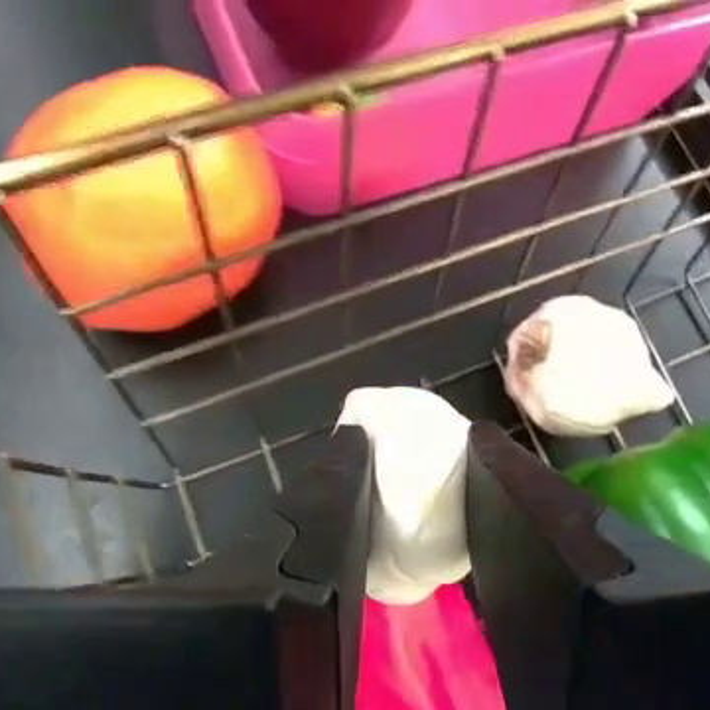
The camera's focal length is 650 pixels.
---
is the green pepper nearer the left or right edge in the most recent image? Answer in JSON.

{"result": "right"}

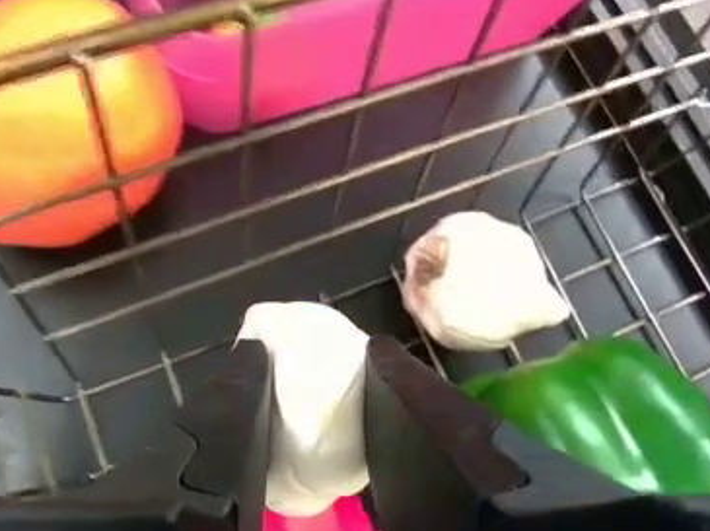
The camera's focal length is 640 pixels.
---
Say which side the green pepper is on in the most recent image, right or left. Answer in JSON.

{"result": "right"}

